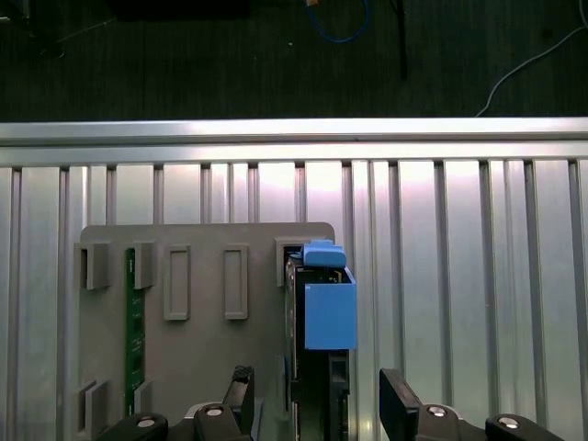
- Estimate how far from the lens the point at <569, 187> is.
- Roughly 31.0 cm
- Can you tell how far the point at <195, 254> is from the camera?
- Roughly 28.8 cm
- Quick one: depth of the point at <30, 15>?
- Roughly 110.6 cm
- Along the optical axis, what's the offset from the point at <69, 251> to the point at <371, 65>?
- Roughly 84.4 cm
- the camera and the point at <532, 231> more than 70 cm apart? Yes or no?
- No
- Checking: how far is the point at <310, 413> from the point at <569, 187>?
- Roughly 30.3 cm
